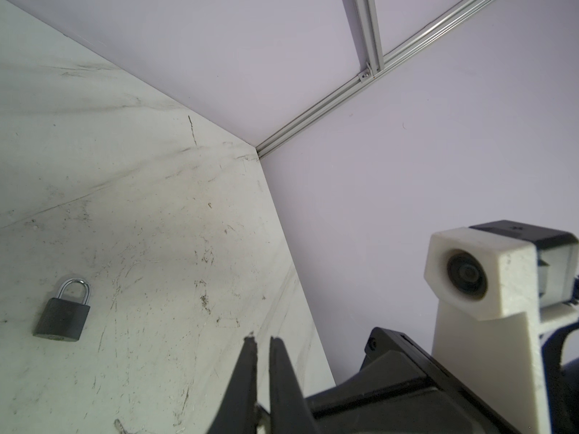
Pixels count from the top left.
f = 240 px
Relative to the camera, the black padlock at (62, 317) sits at a depth of 8 in.
Relative to the camera, the point at (133, 75) sits at a depth of 16 in.
Relative to the camera, the point at (453, 340) sits at a depth of 5 in.
Relative to the camera, the point at (376, 84) sits at a depth of 27 in.
Relative to the camera, the point at (195, 170) sits at a depth of 18 in.
Relative to the camera, the point at (297, 83) sits at a depth of 24 in.
